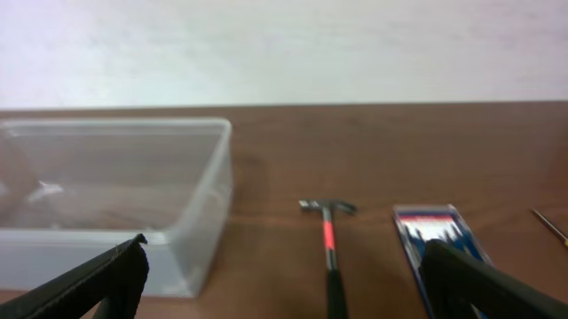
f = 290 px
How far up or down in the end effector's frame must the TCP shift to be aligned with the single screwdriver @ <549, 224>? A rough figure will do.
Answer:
13 centimeters down
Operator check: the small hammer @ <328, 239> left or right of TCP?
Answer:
right
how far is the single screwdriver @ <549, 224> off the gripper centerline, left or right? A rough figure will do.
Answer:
30 centimeters to the right
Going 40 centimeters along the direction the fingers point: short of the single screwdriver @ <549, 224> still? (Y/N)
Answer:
N
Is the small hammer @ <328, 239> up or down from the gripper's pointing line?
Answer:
down
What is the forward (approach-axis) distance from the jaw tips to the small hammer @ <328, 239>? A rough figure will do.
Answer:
17 centimeters
